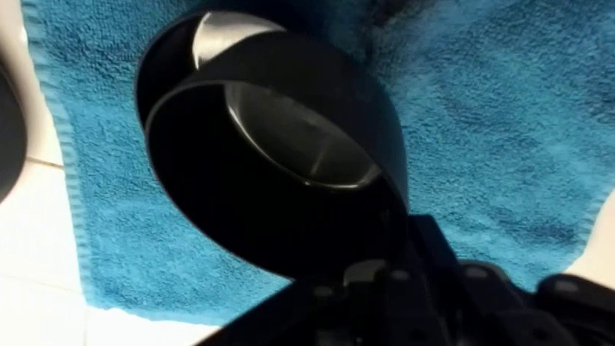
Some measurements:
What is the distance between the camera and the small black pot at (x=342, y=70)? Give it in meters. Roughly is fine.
0.18
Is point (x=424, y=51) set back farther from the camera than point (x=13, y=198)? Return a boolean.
False
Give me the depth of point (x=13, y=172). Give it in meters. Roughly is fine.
0.29
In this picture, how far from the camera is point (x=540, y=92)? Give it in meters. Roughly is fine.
0.25
